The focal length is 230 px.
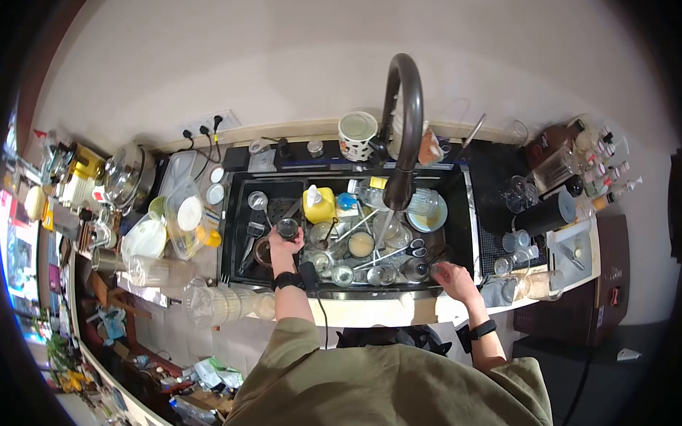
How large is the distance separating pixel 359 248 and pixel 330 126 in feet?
1.226

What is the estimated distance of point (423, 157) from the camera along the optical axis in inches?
22.06

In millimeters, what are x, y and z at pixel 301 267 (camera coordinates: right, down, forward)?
(-82, 113, 456)

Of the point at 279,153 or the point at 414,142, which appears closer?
the point at 414,142

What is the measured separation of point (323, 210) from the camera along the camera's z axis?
593mm

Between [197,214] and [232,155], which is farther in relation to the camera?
[232,155]

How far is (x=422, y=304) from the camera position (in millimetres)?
523

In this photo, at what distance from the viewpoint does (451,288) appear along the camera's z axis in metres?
0.450

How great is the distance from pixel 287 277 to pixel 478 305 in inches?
16.23

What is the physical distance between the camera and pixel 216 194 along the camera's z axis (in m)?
0.607

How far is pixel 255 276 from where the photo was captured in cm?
63.3

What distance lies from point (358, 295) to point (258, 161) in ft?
1.537

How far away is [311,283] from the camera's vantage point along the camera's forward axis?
44.2 centimetres

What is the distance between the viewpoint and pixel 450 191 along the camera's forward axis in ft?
2.196

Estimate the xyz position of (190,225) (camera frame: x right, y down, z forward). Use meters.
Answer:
(-0.389, 0.035, 0.490)

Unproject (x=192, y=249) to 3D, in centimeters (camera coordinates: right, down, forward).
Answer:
(-39.9, 10.2, 50.8)

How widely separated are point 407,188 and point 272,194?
50.6 cm

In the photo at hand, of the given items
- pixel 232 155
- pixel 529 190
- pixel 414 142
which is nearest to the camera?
pixel 414 142

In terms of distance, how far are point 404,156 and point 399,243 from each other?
0.511 m

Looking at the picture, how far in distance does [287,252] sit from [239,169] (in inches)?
11.58

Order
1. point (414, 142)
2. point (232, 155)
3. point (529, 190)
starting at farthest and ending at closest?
point (232, 155)
point (529, 190)
point (414, 142)

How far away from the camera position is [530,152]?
21.86 inches

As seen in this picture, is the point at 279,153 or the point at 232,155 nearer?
the point at 279,153
